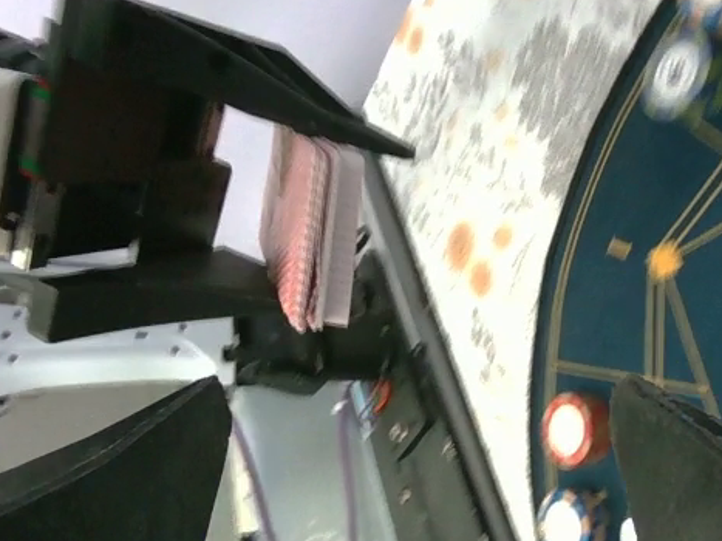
Input: Find the distance between pixel (466, 472) and the camera. Use centimetres. Answer in a sentence.
Output: I'd estimate 48.9 centimeters.
Input: I'm trying to figure out if pixel (628, 220) or pixel (364, 274) is closer to the camera. Which? Answer in a sentence.
Output: Pixel (628, 220) is nearer the lens.
Input: Give the depth of pixel (76, 65) relative to the camera. Use centimetres. Answer in a sentence.
Output: It's 21.1 centimeters away.
Input: Say the depth of pixel (634, 354). Use centimetres. Answer in a sentence.
Output: That's 34.7 centimeters.
Input: How far is pixel (364, 274) located from pixel (466, 472)? Use centimetres. Tell me briefly.
Output: About 24.1 centimeters.
Input: What distance is pixel (705, 172) from the camera at? Use centimetres. Tell me briefly.
Output: 31.8 centimeters.
